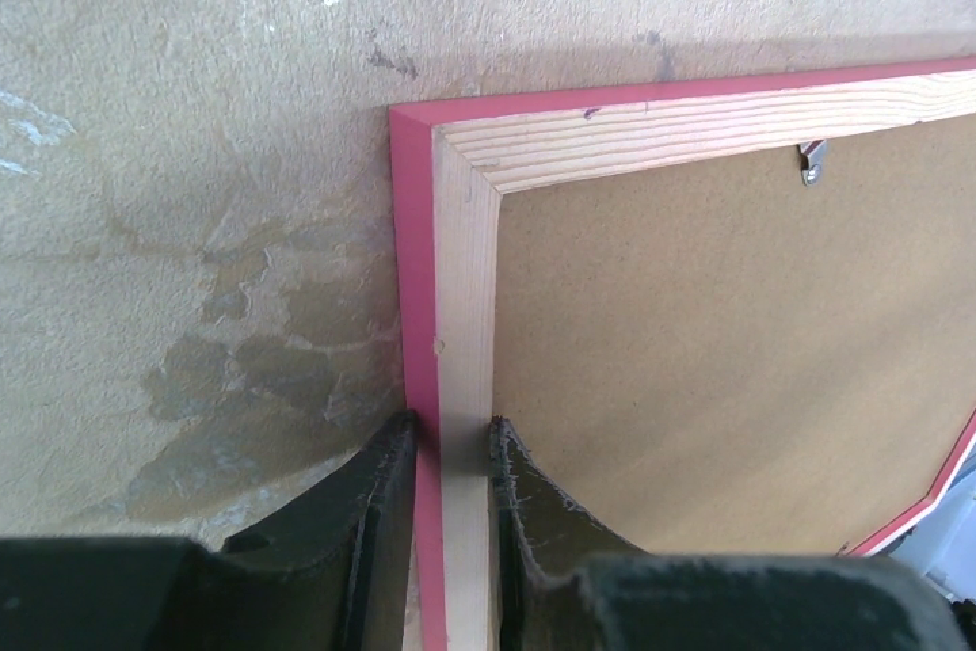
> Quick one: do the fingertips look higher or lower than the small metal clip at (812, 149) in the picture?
lower
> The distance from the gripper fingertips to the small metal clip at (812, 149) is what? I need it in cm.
12.6
